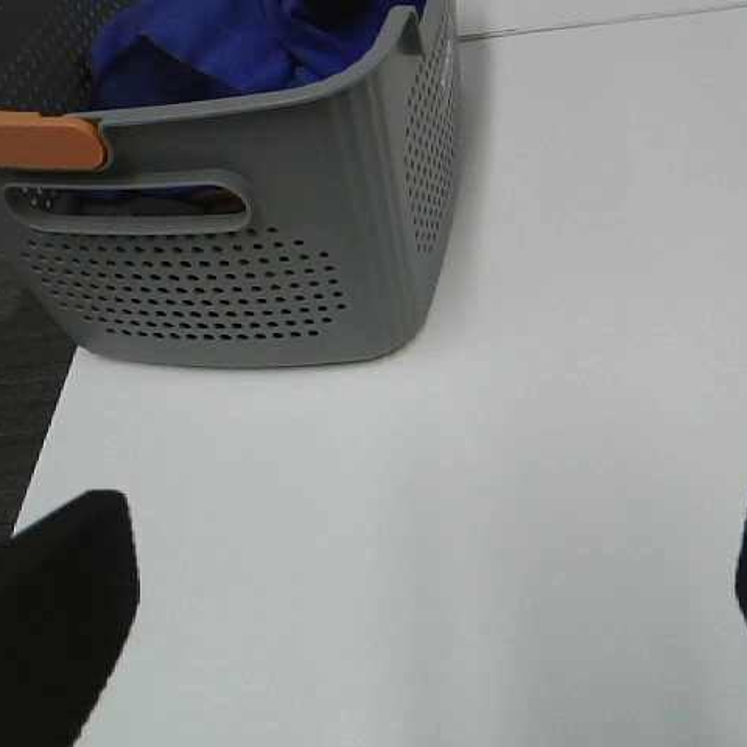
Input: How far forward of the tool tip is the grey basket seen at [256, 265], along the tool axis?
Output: 274 mm
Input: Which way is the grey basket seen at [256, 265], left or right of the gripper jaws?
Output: left
